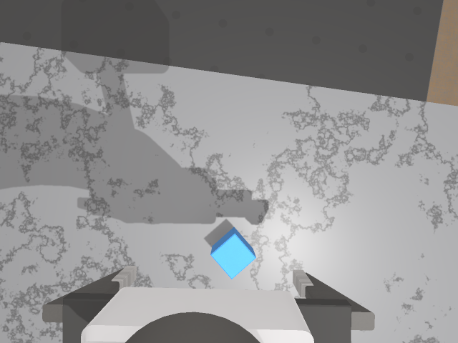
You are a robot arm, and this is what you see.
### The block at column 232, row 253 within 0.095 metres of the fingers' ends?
yep

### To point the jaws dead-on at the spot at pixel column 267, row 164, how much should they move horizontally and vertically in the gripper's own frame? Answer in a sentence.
I'd say 0.044 metres right and 0.070 metres up.

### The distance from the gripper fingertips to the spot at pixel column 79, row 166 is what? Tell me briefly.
Around 0.165 metres to the spot at pixel column 79, row 166.

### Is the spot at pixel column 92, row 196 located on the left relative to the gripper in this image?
yep

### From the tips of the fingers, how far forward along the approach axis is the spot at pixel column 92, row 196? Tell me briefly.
Something like 0.074 metres.

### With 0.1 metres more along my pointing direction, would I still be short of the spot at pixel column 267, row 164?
nope

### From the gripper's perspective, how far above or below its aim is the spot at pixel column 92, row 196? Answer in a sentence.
Jog 0.040 metres up.

